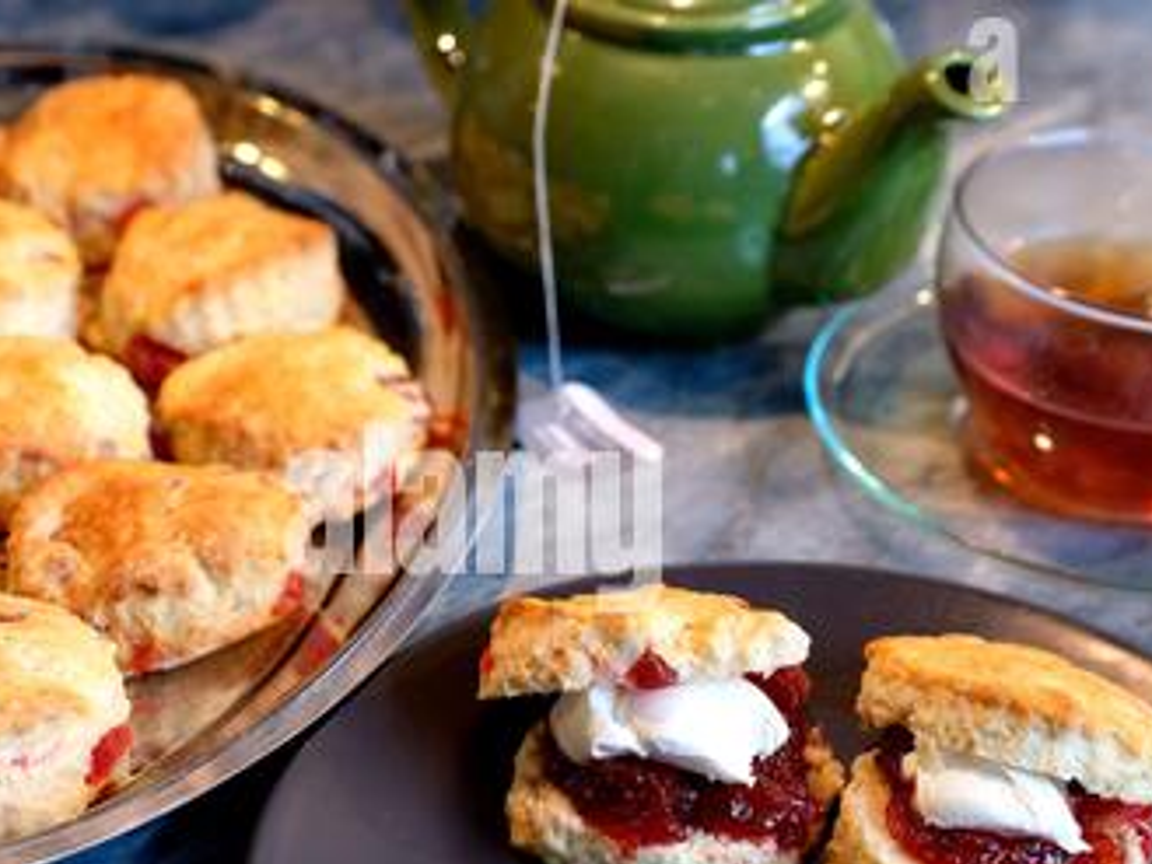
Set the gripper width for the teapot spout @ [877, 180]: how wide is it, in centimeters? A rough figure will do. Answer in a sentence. Measured across, the teapot spout @ [877, 180] comes to 3 centimeters.
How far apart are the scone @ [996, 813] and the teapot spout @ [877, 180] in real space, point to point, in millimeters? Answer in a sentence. Measured point to point, the scone @ [996, 813] and the teapot spout @ [877, 180] are 200 millimeters apart.
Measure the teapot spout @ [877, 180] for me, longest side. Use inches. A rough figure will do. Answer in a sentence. The overall length of the teapot spout @ [877, 180] works out to 3 inches.
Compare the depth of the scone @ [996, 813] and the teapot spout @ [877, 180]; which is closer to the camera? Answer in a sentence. Looking at the scone @ [996, 813] and the teapot spout @ [877, 180], the camera sits closer to the scone.
